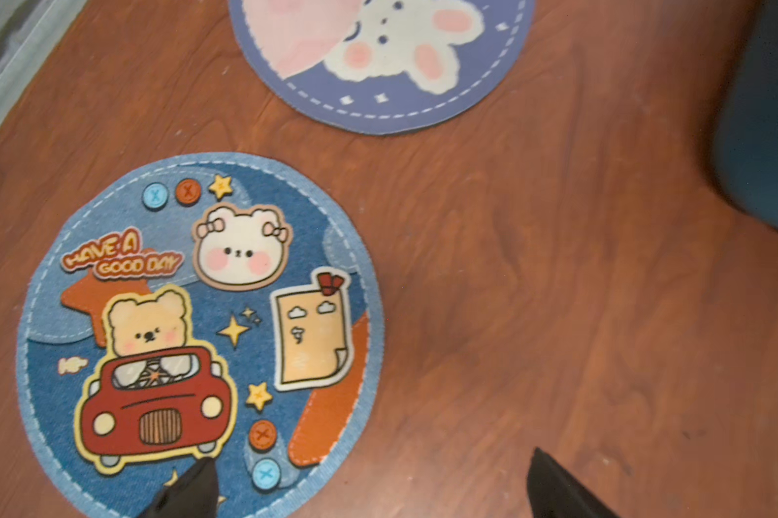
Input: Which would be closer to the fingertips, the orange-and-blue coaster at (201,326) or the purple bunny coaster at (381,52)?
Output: The orange-and-blue coaster
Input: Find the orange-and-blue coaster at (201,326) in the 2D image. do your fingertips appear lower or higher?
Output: Lower
